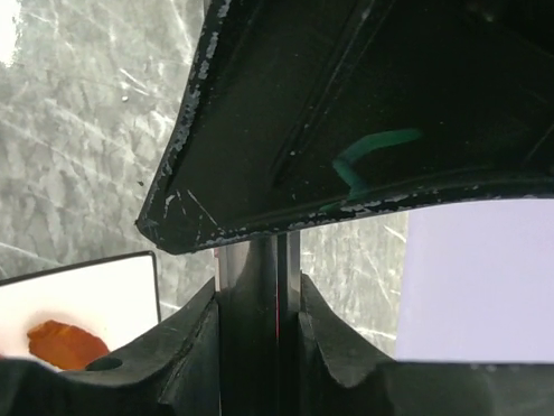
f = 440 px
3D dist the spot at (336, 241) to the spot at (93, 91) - 329 millimeters.
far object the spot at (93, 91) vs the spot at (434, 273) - The spot at (434, 273).
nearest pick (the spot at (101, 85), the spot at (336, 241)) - The spot at (101, 85).
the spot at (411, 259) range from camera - 661 millimeters.
